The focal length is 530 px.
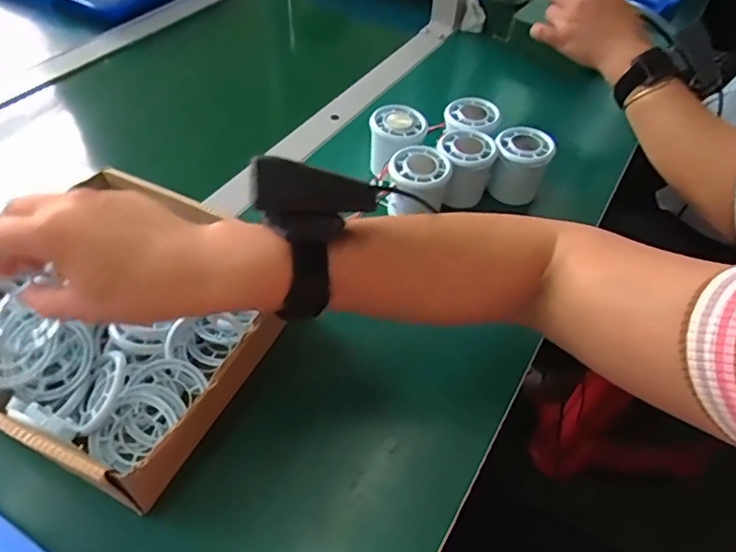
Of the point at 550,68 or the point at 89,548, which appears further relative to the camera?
the point at 550,68

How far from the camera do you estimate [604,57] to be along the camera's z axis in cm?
59.6

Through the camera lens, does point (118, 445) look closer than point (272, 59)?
Yes

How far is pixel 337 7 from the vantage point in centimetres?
94.5

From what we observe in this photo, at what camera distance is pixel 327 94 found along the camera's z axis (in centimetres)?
111.2

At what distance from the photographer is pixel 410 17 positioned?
2.863 feet

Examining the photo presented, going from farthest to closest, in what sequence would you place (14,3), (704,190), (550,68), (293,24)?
(293,24) → (14,3) → (550,68) → (704,190)

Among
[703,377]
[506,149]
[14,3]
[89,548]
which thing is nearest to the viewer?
[703,377]

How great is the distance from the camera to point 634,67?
1.793 feet

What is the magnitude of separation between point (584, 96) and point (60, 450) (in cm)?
72.3

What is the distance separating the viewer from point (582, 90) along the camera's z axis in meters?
0.72

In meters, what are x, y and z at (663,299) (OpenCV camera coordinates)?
(0.160, 0.013, 0.288)

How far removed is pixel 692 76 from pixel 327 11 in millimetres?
630

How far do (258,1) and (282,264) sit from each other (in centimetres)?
85.2

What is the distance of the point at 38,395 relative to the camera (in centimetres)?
35.6

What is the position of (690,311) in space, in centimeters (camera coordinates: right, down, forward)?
(16.6, 1.8, 27.4)

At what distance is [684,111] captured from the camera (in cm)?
54.3

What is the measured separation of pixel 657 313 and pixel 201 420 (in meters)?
0.27

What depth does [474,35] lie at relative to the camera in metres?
0.78

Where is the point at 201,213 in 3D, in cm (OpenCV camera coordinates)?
(-13.0, -4.9, 41.6)

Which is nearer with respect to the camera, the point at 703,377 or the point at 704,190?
the point at 703,377

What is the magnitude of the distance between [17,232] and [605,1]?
62.2 cm

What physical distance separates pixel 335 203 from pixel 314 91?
2.942 feet
